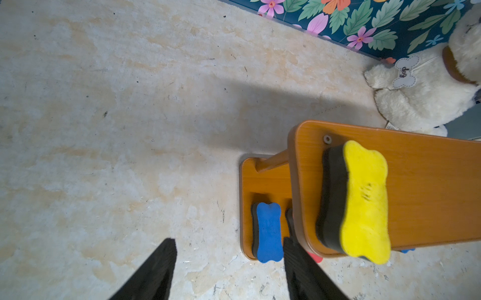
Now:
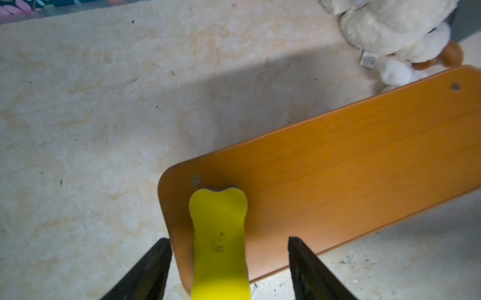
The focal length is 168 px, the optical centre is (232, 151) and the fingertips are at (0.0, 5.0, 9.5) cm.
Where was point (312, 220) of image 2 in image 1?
[404, 213]
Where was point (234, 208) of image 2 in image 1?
[378, 167]
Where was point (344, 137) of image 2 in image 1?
[429, 157]
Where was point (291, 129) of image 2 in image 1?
[396, 134]
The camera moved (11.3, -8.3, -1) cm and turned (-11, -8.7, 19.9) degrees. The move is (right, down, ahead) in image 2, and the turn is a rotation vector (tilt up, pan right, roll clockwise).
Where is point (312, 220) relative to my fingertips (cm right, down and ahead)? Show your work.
Match in image 1: (404, 213)
Lens distortion: small
Corrected for the turn = (404, 213) rotated by (11, 8.7, -19.9) degrees = (470, 111)
Disparity in x = 470 - 312 = 158 px
Pixels from centre = 470 - 232 = 238 px
Depth = (focal length * move right - pixels from centre * move ahead) / disparity = (168 * 11.3 - 238 * (-1)) / 158 = (1898.4 - (-238)) / 158 = 2136.4 / 158 = 13.5 cm
Right of the camera ≈ 6.4 cm
Down from the camera ≈ 5.2 cm
Offset = (right, down, depth) - fingertips = (6.4, 5.2, 13.5) - (0.0, 5.0, 9.5) = (6.4, 0.2, 4.0) cm
Is that point where the fingertips would close? no
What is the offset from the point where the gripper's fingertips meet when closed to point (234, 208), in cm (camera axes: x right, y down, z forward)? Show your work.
Match in image 1: (378, 167)
Lens distortion: small
Corrected for the turn = (378, 167) rotated by (11, 8.7, -19.9) degrees = (426, 69)
Disparity in x = 426 - 234 = 192 px
Pixels from centre = 426 - 232 = 194 px
Depth = (focal length * move right - pixels from centre * move ahead) / disparity = (168 * 11.3 - 194 * (-1)) / 192 = (1898.4 - (-194)) / 192 = 2092.4 / 192 = 10.9 cm
Right of the camera ≈ 0.1 cm
Down from the camera ≈ 3.5 cm
Offset = (right, down, depth) - fingertips = (0.1, 3.5, 10.9) - (0.0, 5.0, 9.5) = (0.1, -1.5, 1.4) cm
Is that point where the fingertips would close? no
